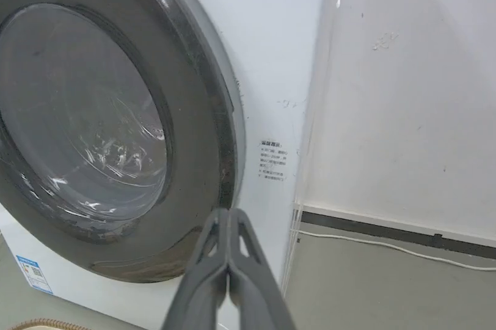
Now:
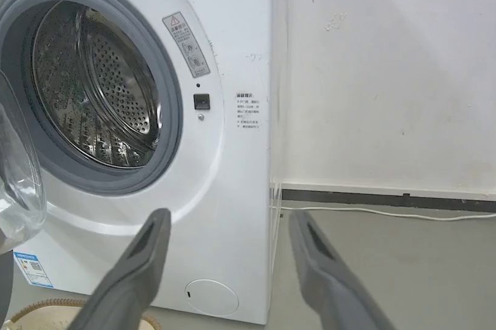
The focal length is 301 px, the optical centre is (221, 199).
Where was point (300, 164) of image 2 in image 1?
[325, 188]
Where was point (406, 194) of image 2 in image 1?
[438, 235]
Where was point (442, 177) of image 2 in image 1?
[481, 223]
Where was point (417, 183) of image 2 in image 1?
[451, 225]
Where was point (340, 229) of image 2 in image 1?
[360, 265]
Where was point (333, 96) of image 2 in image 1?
[371, 122]
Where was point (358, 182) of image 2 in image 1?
[386, 215]
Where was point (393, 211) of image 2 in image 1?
[421, 252]
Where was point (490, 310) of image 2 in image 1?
out of view
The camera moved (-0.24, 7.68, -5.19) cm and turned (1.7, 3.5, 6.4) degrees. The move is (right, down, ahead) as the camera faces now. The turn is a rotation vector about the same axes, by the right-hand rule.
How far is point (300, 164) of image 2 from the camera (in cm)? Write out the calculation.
In image 1: (325, 188)
Lens distortion: small
Without the rotation = (325, 188) rotated by (-1.7, -3.5, -6.4) degrees = (303, 187)
Disparity in y = 187 - 164 = 23 px
Pixels from centre = 187 - 199 = -12 px
Depth = (focal length * move down - pixels from centre * move ahead) / disparity = (301 * 7.68 - (-12) * (-5.19)) / 23 = (2311.68 - 62.28) / 23 = 2249.4 / 23 = 97.8 cm
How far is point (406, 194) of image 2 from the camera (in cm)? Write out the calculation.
In image 1: (438, 235)
Lens distortion: small
Without the rotation = (438, 235) rotated by (-1.7, -3.5, -6.4) degrees = (415, 220)
Disparity in y = 220 - 194 = 26 px
Pixels from centre = 220 - 199 = 21 px
Depth = (focal length * move down - pixels from centre * move ahead) / disparity = (301 * 7.68 - 21 * (-5.19)) / 26 = (2311.68 - (-108.99)) / 26 = 2420.67 / 26 = 93.1 cm
